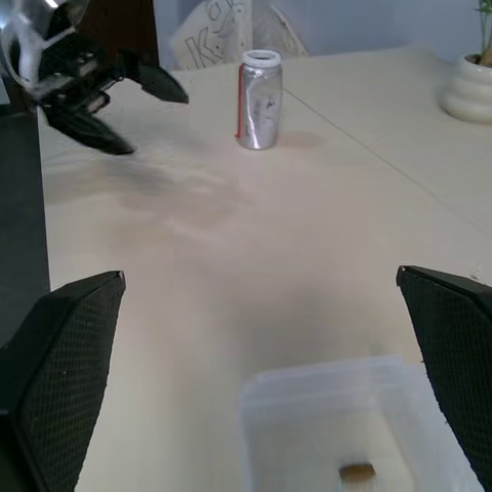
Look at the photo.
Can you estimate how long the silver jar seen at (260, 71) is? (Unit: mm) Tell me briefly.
Physically, the silver jar seen at (260, 71) is about 112 mm in length.

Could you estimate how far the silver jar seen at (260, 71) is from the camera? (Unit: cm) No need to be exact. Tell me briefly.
From the lens, the silver jar seen at (260, 71) is about 45 cm away.

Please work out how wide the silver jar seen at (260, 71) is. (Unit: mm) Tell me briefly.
The true width of the silver jar seen at (260, 71) is 50 mm.

